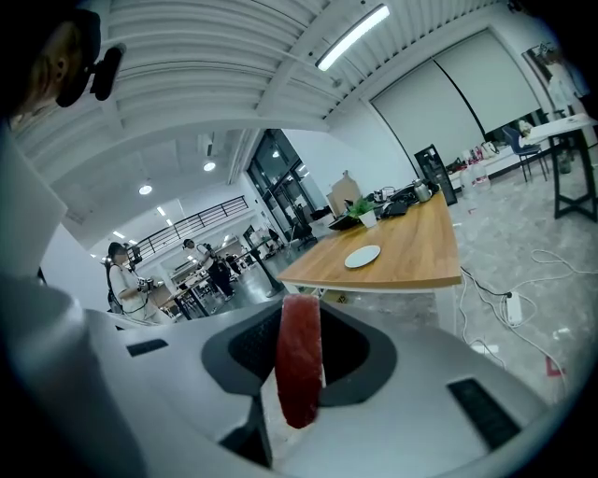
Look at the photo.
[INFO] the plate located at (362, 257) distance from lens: 54 centimetres
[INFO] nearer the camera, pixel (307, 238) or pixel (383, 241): pixel (383, 241)
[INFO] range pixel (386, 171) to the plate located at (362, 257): 305 centimetres
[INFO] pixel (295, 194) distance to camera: 489 centimetres
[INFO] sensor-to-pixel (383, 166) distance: 265 centimetres
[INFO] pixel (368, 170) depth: 290 centimetres
